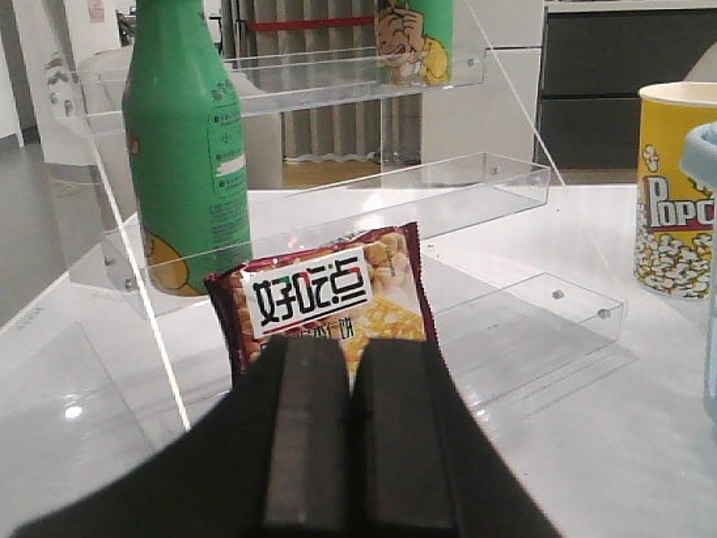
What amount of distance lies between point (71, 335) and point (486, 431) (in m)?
0.36

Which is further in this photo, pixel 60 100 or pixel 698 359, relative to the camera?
pixel 698 359

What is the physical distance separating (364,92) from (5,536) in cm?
36.9

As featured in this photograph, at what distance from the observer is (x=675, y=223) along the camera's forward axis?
1.834 ft

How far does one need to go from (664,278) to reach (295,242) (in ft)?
1.21

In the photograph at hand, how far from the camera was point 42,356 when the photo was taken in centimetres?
52.6

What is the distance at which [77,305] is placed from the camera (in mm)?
609

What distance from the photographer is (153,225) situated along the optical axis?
37.3 centimetres

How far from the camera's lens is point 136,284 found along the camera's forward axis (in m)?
0.35

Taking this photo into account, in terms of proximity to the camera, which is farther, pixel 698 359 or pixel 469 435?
pixel 698 359

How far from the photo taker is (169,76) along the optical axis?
0.34 metres

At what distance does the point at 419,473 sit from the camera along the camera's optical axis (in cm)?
7.9

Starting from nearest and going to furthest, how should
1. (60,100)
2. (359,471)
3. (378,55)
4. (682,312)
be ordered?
(359,471) < (60,100) < (378,55) < (682,312)

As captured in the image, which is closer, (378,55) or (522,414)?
(522,414)

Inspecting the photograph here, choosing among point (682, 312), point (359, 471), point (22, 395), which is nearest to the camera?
point (359, 471)

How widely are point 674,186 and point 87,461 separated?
49.5 cm

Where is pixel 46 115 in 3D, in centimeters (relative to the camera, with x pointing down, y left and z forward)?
(-11.1, 22.6, 46.2)

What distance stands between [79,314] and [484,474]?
0.58 meters

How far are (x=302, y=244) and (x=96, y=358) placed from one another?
23.3cm

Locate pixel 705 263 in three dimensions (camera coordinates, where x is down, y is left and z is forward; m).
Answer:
(-0.005, -0.300, 0.562)

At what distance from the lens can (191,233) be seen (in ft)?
1.22

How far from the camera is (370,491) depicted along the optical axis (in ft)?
0.25

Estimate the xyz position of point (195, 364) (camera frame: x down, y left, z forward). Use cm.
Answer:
(7.5, 12.8, 51.0)
